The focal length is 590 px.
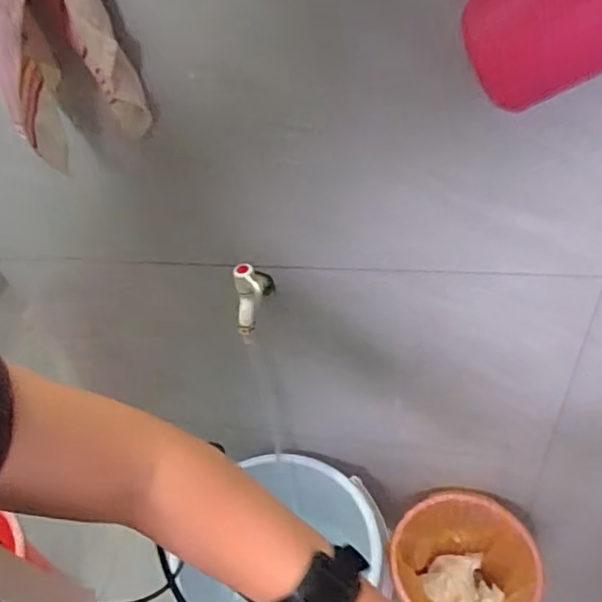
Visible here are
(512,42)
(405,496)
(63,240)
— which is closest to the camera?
(512,42)

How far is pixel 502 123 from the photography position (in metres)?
0.571

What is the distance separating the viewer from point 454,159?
606 millimetres

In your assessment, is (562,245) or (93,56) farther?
(562,245)

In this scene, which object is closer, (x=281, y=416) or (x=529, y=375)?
(x=529, y=375)

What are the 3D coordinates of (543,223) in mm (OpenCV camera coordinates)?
(249, -78, 629)

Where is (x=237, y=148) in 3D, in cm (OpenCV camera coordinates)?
(-6.9, -16.0, 64.0)

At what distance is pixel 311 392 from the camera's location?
92.8cm

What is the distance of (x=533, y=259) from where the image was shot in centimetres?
65.7

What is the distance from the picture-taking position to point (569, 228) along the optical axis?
2.053 ft

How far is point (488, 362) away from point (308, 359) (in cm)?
24.7

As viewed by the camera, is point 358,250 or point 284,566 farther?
point 358,250

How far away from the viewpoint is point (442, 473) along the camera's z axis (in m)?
1.024

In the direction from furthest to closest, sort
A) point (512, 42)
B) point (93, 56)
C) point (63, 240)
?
point (63, 240) → point (93, 56) → point (512, 42)

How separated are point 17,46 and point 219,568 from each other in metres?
0.430

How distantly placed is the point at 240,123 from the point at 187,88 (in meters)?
0.062

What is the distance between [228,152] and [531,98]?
309 millimetres

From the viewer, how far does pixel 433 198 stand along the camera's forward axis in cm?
63.7

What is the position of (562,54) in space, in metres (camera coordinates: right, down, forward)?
(0.183, -0.172, 0.441)

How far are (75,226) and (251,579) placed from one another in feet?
1.842

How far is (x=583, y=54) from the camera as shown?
0.437 meters

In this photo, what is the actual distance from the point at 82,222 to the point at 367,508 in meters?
0.634

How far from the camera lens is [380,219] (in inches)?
26.36
